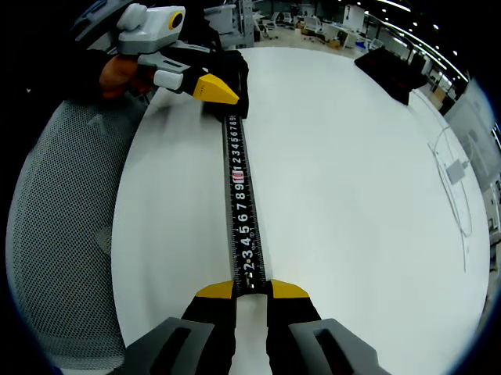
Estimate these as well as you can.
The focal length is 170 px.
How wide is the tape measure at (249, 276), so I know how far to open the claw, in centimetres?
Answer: 2.2 cm
